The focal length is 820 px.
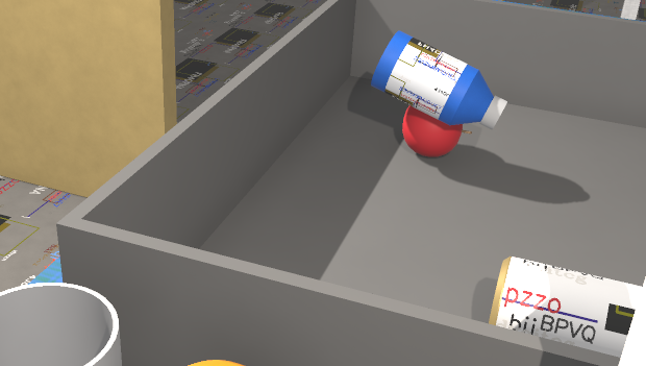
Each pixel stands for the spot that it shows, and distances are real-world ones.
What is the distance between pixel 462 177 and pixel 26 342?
467 millimetres

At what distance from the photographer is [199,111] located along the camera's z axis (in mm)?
628

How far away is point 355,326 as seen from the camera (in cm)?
43.9

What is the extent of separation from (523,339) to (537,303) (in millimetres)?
135

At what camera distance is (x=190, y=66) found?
2.778 metres

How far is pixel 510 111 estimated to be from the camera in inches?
37.69

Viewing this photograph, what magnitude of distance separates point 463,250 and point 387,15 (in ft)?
1.257

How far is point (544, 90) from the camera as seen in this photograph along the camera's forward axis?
95.4 centimetres

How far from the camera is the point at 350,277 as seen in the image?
649 mm

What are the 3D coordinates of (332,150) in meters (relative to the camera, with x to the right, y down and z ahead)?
(0.010, -0.033, 0.841)

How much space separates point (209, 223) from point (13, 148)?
147.3cm

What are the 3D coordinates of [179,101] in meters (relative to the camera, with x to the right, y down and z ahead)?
(-0.445, -0.252, 2.516)

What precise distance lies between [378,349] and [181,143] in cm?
23.7

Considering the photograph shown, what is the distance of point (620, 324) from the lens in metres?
0.529

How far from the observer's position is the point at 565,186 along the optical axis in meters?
0.805

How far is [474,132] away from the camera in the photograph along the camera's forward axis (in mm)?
899

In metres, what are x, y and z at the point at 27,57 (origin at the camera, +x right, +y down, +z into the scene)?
(-0.678, -0.287, 1.846)
